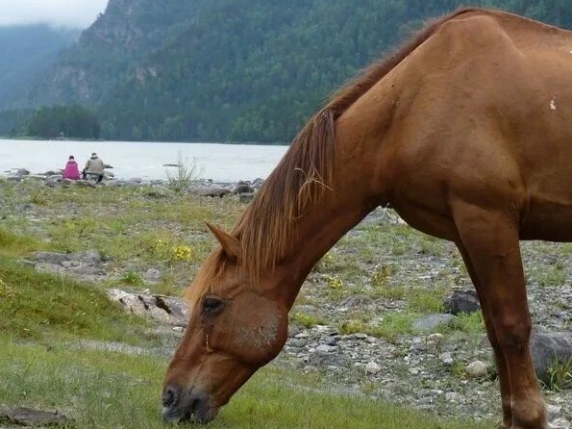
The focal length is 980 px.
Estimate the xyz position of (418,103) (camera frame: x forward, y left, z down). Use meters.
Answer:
(6.78, -0.93, -0.78)

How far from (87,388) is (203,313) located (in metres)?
1.19

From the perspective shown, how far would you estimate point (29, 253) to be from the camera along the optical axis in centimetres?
1825

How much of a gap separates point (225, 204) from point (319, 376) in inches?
910

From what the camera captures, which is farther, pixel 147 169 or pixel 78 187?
pixel 147 169

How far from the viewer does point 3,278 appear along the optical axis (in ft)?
41.6

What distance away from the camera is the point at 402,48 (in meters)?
7.39

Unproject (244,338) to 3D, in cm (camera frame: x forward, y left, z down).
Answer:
(705, 29, 88)

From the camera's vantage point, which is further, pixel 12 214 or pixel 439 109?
pixel 12 214

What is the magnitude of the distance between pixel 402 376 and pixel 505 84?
516 cm

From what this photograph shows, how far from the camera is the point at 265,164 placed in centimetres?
7685

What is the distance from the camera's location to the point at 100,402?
7146mm

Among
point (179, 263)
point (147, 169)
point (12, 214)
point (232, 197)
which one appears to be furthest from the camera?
point (147, 169)

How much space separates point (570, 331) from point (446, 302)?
225cm

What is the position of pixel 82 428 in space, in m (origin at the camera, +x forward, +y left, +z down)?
(6.22, 1.24, 1.31)

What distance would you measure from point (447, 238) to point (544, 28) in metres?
1.71

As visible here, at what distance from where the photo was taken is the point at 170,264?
62.4ft

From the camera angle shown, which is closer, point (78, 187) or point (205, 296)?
point (205, 296)

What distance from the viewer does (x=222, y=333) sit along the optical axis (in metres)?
7.07

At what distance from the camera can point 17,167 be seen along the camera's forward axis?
6632cm

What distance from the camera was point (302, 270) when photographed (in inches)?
284

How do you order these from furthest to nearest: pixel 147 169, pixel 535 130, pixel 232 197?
pixel 147 169 → pixel 232 197 → pixel 535 130

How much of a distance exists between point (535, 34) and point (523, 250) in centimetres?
1442
